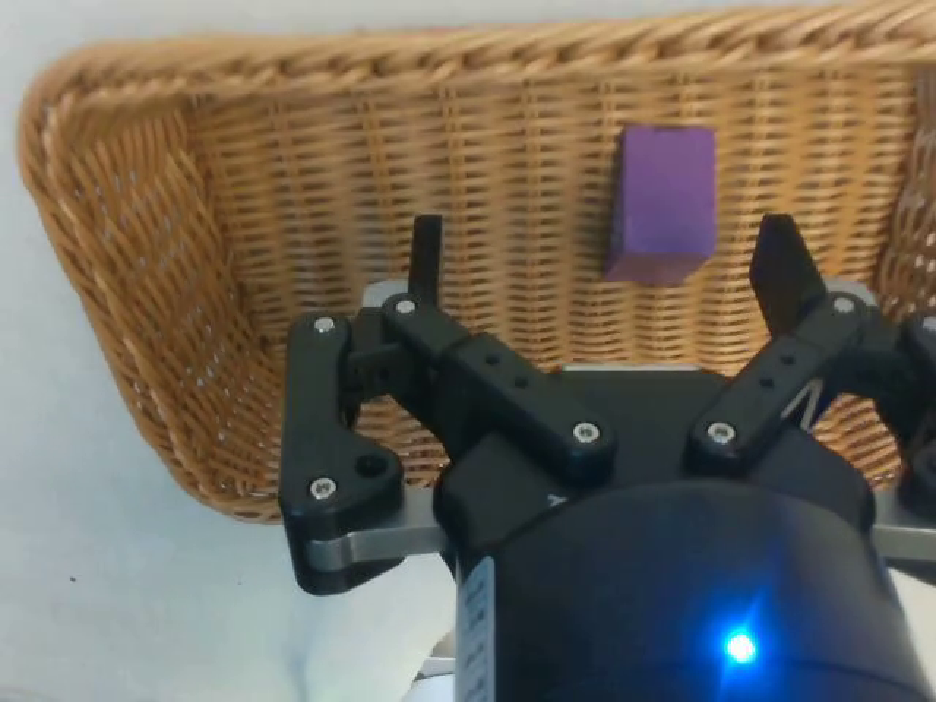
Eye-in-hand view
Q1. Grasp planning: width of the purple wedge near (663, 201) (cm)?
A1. About 3.2 centimeters

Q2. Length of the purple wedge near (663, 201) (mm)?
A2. About 58 millimeters

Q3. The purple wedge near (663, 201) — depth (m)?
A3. About 0.287 meters

